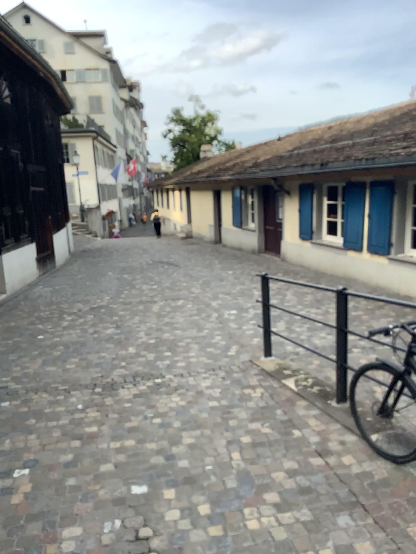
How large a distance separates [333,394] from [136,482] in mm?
1902

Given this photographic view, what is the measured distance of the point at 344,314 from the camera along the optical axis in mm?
3559

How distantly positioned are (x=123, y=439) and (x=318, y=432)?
1.43 m

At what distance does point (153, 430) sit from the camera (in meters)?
3.47

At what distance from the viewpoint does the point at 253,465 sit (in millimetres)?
2943

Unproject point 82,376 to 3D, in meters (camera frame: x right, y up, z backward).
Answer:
(-1.29, -1.09, -4.70)

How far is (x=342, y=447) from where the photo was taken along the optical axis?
10.2ft

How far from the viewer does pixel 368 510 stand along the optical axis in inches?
95.5

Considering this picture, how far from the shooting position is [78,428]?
3.54 metres

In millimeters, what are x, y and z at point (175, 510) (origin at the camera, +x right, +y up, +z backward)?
(-174, -1325, -2508)

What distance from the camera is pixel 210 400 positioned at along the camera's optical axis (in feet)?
13.2

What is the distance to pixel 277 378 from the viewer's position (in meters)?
4.47

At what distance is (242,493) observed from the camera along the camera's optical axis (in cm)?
264

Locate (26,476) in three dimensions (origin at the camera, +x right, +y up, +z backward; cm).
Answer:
(-116, -131, -290)

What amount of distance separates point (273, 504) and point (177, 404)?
5.10ft
